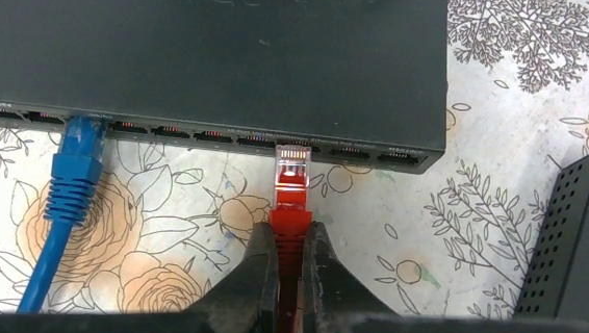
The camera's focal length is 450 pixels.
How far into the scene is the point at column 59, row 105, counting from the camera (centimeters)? about 14 centimeters
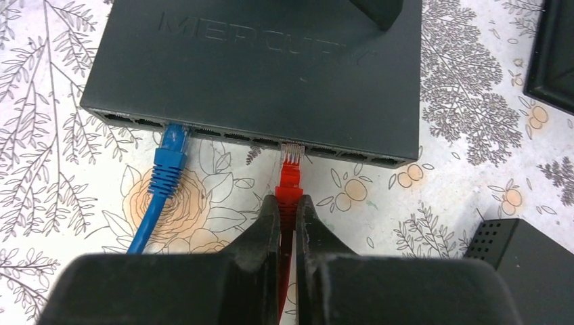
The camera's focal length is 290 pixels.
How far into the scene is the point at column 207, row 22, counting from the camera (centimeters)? about 15 centimeters
